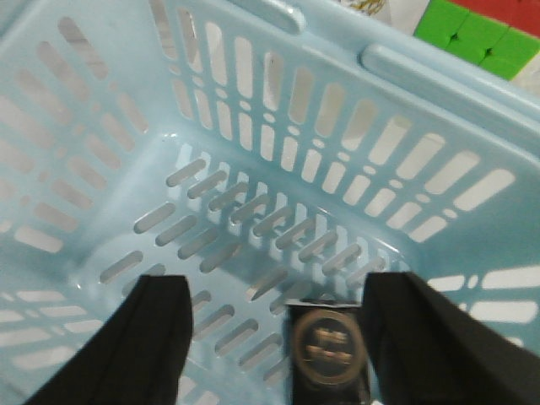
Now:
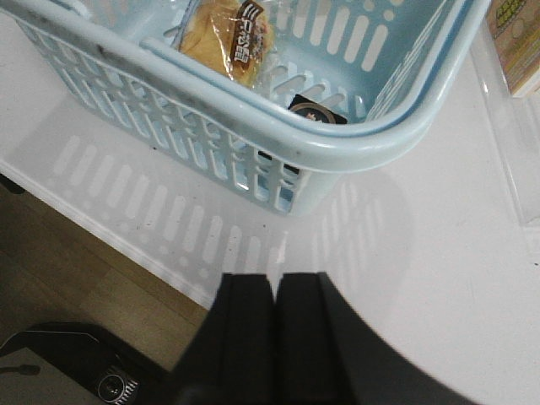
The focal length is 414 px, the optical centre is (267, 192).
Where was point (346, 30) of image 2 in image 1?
[390, 205]
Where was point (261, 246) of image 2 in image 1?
out of view
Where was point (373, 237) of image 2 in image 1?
out of view
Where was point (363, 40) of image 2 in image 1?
[412, 218]
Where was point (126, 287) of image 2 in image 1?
hidden
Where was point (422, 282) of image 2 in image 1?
out of view
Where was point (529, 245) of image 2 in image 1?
out of view
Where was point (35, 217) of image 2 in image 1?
hidden
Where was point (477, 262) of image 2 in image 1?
out of view
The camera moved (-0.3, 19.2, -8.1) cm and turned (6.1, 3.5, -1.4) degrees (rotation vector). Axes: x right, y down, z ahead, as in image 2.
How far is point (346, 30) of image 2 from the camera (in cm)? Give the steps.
Match in image 1: (390, 205)
Lens distortion: small
With the camera's turn undone = (390, 205) rotated by (-6.1, -3.5, 1.4) degrees = (363, 252)
Parallax in y = 252 - 30 = 222 px
Pixels from centre = 252 - 192 = 60 px
Depth = (focal length · move down - pixels from centre · move ahead) / parallax = (414 · 19.2 - 60 · (-8.1)) / 222 = (7948.8 - (-486)) / 222 = 8434.8 / 222 = 38.0 cm
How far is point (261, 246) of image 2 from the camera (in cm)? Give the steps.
Match in image 1: out of view, so can't triangulate
Depth by eye ≈ 35.9 cm
